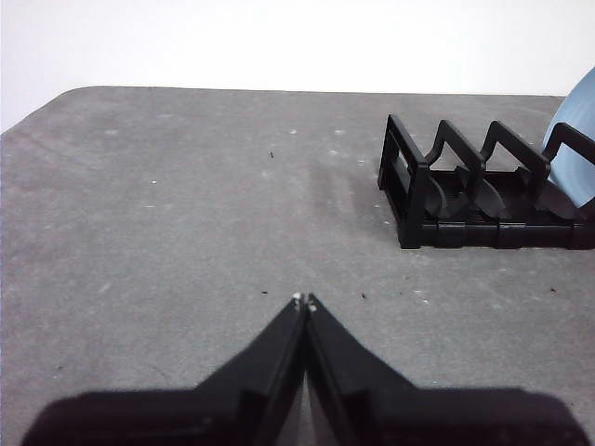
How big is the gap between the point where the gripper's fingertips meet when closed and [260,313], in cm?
16.3

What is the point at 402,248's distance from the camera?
1.186 ft

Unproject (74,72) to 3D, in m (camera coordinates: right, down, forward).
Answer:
(-0.386, -0.254, 0.713)

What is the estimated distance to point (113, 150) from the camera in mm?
505

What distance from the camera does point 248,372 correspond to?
0.084 m

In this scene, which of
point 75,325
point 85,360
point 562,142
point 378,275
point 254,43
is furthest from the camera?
point 254,43

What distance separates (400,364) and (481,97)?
641 millimetres

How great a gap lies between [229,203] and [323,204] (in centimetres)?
9.2

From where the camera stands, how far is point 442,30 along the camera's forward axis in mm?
717

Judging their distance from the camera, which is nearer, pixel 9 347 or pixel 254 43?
pixel 9 347

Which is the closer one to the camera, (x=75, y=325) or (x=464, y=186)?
(x=75, y=325)

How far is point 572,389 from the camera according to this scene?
24.9 centimetres

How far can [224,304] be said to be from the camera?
0.295 m

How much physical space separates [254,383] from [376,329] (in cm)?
21.5

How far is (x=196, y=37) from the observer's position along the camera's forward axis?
69.9cm

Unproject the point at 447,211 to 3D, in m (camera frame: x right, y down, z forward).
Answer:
(0.124, -0.011, 0.367)

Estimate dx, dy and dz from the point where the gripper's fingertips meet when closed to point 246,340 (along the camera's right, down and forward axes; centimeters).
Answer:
(-3.7, 4.8, 13.6)

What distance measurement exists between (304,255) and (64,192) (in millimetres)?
251

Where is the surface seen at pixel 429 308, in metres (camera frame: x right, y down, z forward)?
(0.089, 0.060, 0.303)

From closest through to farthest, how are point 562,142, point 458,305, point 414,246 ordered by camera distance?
point 458,305
point 414,246
point 562,142

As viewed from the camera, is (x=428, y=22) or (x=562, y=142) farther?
(x=428, y=22)

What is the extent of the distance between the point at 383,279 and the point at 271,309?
0.301 ft

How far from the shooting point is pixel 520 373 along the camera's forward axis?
0.843 ft

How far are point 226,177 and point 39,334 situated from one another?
0.796 feet

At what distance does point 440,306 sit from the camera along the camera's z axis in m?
0.304

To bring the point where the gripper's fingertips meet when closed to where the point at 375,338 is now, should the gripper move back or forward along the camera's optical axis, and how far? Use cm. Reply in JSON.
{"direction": "forward", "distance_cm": 14.3}

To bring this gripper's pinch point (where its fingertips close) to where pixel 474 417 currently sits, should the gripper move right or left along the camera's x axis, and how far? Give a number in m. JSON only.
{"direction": "right", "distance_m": 0.021}
